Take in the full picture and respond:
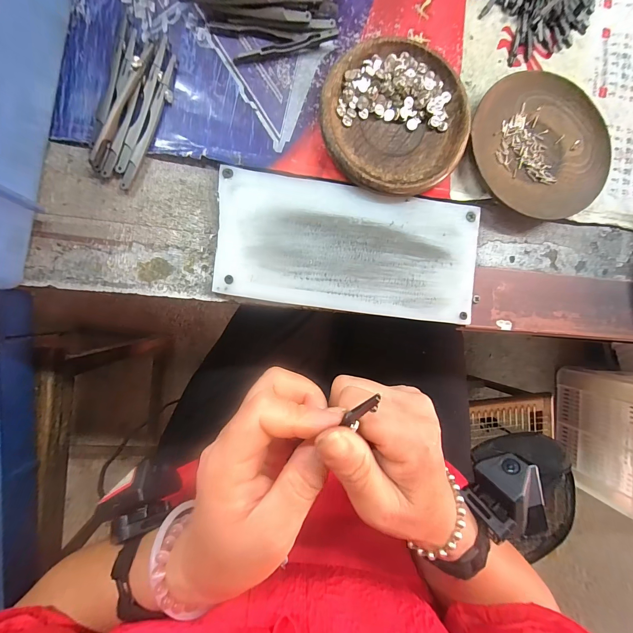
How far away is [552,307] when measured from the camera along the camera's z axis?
0.262 meters

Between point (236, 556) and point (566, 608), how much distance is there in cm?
147.6

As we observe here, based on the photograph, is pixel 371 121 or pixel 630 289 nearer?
pixel 371 121

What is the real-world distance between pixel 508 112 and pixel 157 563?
40.8cm

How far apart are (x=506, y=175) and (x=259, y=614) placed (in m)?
0.360

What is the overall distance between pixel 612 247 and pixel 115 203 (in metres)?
0.403

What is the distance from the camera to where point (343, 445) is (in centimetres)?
14.3

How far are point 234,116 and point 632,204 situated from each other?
342 mm

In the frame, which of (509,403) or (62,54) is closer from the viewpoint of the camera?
(62,54)

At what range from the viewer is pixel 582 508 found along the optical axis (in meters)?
1.002

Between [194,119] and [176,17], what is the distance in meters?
0.077

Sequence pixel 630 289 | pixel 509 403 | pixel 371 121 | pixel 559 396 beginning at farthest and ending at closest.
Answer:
pixel 559 396, pixel 509 403, pixel 630 289, pixel 371 121

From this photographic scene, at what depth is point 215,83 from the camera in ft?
0.766

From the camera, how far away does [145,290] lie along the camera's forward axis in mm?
226

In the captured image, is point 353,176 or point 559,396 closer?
point 353,176

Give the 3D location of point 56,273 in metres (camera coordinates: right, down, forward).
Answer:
(-0.180, -0.030, 0.218)

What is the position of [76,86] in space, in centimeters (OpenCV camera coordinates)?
(-16.9, -16.2, 22.2)

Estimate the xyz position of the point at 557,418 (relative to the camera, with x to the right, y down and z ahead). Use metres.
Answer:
(0.747, 0.317, 0.976)

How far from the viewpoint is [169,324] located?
832 mm

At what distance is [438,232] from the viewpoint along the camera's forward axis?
0.804 ft

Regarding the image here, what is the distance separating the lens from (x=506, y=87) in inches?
9.70

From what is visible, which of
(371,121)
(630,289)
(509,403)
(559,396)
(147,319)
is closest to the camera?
(371,121)

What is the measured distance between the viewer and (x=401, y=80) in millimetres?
235
